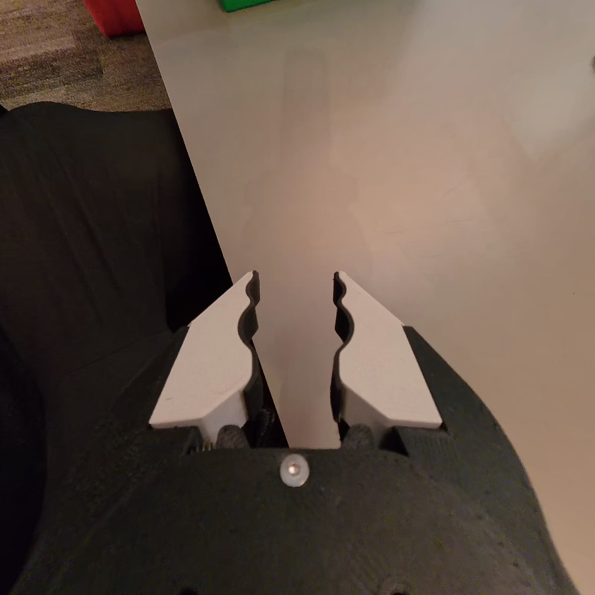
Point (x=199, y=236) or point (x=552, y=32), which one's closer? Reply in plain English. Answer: Point (x=199, y=236) is nearer the lens.
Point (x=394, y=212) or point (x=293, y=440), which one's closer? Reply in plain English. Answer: Point (x=293, y=440) is nearer the lens.
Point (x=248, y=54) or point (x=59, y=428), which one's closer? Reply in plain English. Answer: Point (x=59, y=428) is nearer the lens.
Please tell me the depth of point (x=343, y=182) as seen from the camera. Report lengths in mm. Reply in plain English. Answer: It's 236 millimeters away.
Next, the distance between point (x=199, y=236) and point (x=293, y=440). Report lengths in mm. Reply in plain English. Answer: About 193 millimeters apart.
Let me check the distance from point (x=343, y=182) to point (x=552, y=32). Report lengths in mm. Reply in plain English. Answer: Estimated: 321 millimeters.
